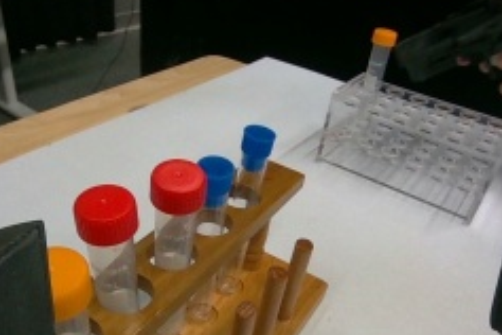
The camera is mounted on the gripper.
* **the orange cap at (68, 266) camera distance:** 0.14 m.
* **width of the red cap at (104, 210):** 0.02 m.
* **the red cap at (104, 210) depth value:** 0.15 m.
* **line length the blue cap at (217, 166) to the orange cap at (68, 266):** 0.08 m.
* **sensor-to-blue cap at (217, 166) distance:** 0.20 m.
